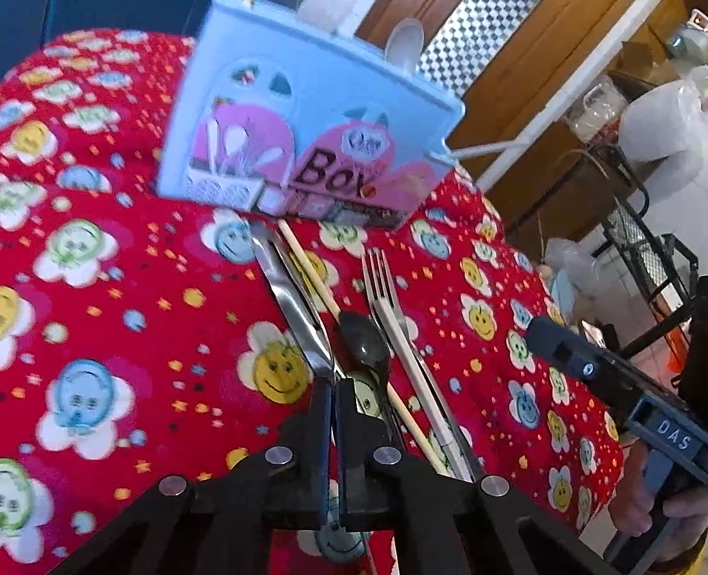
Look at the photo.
the spot at column 383, row 519 distance to camera	0.066 m
depth to the spot at column 580, row 439	0.231 m
the spot at column 223, row 79 range from camera	0.127 m
real distance the spot at column 80, row 412 to the spot at column 580, row 439	0.345 m
distance camera to the spot at column 425, row 395	0.171 m
